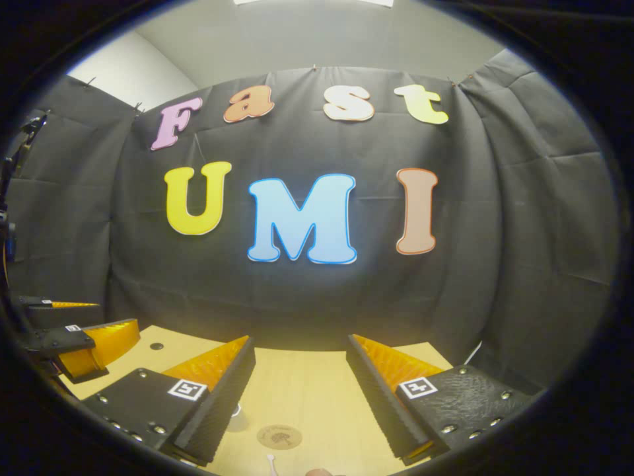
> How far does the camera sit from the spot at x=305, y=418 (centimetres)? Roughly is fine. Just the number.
29
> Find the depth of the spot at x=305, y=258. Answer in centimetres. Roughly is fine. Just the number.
63
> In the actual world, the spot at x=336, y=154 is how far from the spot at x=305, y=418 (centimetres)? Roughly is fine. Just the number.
80
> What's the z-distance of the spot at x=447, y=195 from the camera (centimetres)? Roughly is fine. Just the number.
63
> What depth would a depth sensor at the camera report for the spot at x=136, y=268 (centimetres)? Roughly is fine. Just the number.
68
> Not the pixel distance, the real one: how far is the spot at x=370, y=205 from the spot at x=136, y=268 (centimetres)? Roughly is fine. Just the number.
96
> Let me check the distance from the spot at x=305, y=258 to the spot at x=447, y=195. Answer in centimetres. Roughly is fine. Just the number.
53
